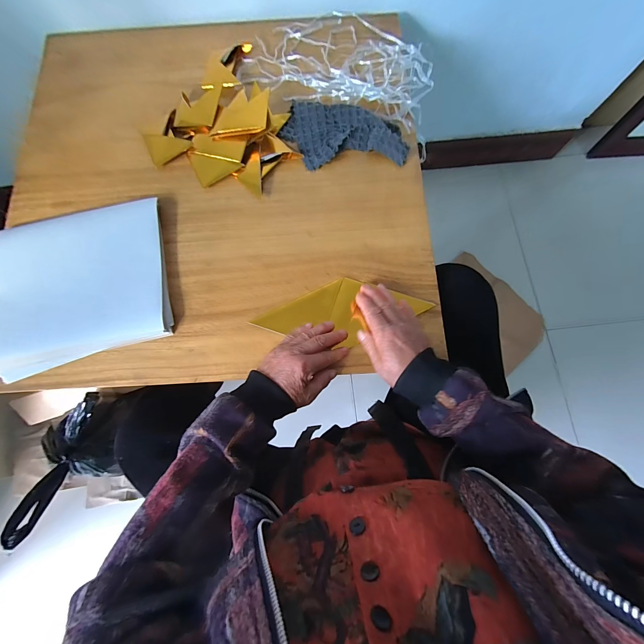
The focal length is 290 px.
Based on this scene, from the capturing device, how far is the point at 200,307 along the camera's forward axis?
16.86 inches

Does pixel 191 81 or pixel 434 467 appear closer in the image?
pixel 434 467

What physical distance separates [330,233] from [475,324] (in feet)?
0.88

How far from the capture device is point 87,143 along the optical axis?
48.6 centimetres

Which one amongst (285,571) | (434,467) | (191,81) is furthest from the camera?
(191,81)

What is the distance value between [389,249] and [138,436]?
0.51 metres

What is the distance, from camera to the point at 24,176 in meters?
0.48

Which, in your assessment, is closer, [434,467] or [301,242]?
[434,467]

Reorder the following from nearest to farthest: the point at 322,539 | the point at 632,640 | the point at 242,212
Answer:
the point at 632,640 → the point at 322,539 → the point at 242,212

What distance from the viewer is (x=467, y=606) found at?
0.15 meters

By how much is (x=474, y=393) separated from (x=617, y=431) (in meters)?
1.55

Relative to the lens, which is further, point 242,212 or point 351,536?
point 242,212

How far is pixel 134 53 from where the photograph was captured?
1.786 ft

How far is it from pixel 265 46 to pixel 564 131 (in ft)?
2.99

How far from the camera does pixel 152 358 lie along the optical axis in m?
0.42

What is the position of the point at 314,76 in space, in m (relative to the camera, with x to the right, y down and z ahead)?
(-0.013, -0.423, 0.502)

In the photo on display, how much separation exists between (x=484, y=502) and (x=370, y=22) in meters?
0.76

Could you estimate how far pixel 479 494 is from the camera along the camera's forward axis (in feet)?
0.70

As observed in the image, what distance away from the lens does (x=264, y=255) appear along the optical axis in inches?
17.60

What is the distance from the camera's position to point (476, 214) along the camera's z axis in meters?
1.00

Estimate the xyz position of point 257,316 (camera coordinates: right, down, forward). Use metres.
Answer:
(-0.093, -0.008, 0.422)

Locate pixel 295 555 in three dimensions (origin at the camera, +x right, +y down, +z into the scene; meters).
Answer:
(-0.020, 0.178, 0.223)

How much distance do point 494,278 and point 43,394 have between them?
1277 millimetres
